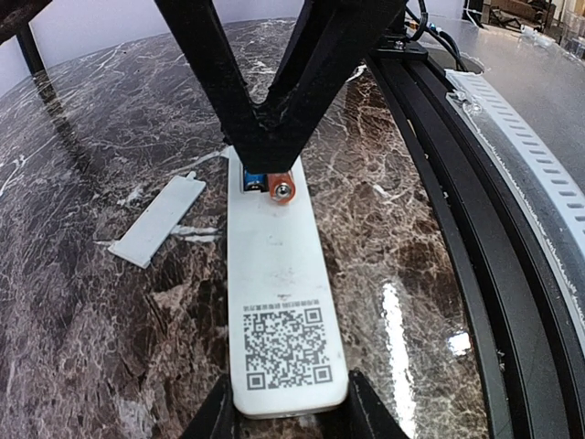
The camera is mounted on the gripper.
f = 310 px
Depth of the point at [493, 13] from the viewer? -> 2958 mm
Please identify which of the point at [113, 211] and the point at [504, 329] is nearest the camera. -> the point at [504, 329]
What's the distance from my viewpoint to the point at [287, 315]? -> 98 mm
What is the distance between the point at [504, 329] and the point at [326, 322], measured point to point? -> 80 mm
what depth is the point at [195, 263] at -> 138 mm
